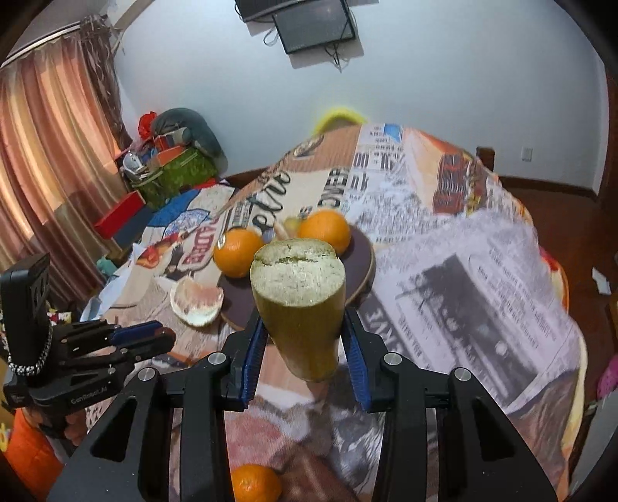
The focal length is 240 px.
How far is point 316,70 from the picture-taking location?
105.4 cm

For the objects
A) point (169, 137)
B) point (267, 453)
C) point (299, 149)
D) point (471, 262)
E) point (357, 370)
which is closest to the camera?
point (357, 370)

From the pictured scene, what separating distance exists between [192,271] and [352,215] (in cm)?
26.8

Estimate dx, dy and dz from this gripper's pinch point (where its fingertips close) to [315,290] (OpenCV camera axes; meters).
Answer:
(0.004, -0.024, -0.042)

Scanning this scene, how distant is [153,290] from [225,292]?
0.15 m

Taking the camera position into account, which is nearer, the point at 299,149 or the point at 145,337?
the point at 145,337

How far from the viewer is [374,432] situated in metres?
0.13

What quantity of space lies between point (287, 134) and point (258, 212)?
3.889 ft

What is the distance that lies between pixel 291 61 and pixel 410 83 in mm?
685

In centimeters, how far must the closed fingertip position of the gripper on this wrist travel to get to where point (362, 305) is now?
11.4

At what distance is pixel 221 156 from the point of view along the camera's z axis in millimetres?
1645

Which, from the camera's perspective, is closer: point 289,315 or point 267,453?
point 289,315

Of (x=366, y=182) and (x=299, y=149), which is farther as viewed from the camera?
(x=299, y=149)

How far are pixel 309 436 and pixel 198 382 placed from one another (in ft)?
0.44

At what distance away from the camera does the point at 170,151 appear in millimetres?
1344

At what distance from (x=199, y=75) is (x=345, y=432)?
1879 mm

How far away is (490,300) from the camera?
18.9 cm

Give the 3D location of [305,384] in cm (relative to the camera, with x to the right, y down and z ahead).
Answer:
(0.3, 10.8, 18.2)

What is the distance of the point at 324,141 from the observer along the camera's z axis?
1.813ft

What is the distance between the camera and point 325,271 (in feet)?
0.31

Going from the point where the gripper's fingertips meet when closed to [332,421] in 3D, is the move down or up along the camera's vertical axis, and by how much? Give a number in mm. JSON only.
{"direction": "down", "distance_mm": 90}

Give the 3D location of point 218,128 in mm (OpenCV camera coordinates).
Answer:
(-600, -919, 1474)

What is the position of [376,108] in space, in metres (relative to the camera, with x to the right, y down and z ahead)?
(0.426, -0.846, 1.130)

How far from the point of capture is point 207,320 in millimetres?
244

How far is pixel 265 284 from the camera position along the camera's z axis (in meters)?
0.09

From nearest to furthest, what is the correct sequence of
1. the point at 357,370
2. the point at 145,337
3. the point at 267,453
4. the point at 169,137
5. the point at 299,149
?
the point at 357,370, the point at 267,453, the point at 145,337, the point at 299,149, the point at 169,137

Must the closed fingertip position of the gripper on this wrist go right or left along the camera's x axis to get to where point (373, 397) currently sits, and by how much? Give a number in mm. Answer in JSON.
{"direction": "right", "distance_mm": 22}
